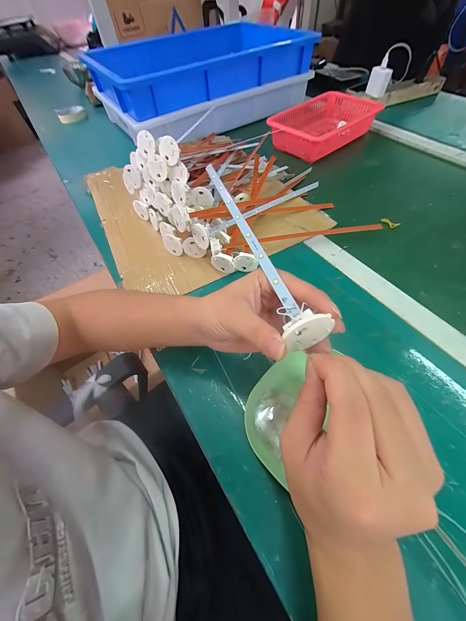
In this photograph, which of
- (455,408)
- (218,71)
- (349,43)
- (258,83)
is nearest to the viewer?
(455,408)

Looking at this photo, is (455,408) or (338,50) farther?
(338,50)

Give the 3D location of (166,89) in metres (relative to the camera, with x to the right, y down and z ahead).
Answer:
(-0.153, -0.503, 0.555)

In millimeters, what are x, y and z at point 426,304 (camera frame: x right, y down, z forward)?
(273, -8, 337)

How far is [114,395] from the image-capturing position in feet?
1.617

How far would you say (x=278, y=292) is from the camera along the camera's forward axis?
0.626 ft

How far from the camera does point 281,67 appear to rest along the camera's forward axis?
65.2 cm

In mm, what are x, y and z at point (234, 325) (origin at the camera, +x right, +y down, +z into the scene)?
(1, 12, 184)

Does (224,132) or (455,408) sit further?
(224,132)

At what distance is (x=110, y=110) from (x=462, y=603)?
119.3 cm

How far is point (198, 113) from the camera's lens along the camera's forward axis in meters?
0.607

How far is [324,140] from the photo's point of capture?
54.0 cm

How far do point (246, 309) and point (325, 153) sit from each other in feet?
1.899

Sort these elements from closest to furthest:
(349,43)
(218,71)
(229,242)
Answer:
(229,242)
(218,71)
(349,43)

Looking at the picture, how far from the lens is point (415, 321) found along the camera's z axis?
0.320m

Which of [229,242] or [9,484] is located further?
[229,242]

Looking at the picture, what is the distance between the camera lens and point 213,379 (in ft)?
0.983

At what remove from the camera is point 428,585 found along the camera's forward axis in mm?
191

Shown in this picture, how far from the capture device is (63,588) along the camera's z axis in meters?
0.195

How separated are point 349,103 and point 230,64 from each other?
33.5 cm

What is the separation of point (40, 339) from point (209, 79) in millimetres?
670

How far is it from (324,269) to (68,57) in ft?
7.893

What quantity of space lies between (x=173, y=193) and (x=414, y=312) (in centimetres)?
40.7
